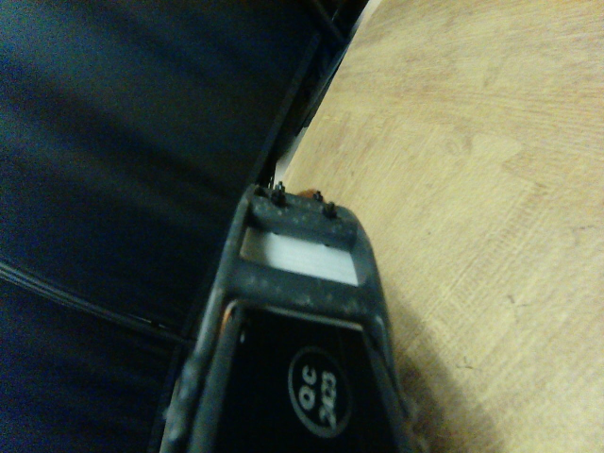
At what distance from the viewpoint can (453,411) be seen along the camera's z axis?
0.455ft

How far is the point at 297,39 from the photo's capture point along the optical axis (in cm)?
63.9

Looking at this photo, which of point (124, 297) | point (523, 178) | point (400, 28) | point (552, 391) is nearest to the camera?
point (552, 391)

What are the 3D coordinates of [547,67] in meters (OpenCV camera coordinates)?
(0.201, -0.097, 0.180)

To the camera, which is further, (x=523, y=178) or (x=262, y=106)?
(x=262, y=106)

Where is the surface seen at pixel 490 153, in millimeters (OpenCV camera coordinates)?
(162, -36, 191)

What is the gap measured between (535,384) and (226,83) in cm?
65.2

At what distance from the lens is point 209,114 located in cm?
61.8

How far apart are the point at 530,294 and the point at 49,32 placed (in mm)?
751

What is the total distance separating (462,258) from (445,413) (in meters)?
0.091

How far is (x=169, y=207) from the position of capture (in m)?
0.634

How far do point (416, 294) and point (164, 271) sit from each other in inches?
23.72

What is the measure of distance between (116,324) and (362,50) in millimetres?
810

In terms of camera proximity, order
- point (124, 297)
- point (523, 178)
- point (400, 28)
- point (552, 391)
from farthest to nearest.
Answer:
point (124, 297) → point (400, 28) → point (523, 178) → point (552, 391)

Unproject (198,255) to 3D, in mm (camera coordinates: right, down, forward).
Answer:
(-184, 135, 678)

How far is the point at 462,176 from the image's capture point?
202 millimetres

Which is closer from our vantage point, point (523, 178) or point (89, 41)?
point (523, 178)

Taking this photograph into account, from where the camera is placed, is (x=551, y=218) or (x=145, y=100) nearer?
(x=551, y=218)

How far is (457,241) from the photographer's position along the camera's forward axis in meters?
0.183

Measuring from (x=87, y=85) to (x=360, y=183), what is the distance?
0.554m

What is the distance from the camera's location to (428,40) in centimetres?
33.5

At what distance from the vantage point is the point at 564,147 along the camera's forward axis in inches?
5.88

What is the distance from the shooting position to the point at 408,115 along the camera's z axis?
302 millimetres
